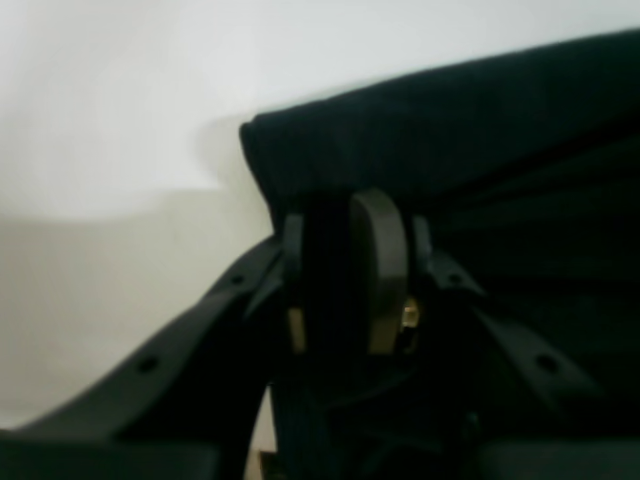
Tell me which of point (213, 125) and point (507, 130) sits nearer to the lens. point (507, 130)
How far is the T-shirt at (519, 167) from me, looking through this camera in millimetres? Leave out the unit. 116
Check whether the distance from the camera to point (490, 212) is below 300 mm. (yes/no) Yes.
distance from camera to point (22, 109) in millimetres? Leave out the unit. 159
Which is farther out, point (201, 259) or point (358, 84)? point (201, 259)
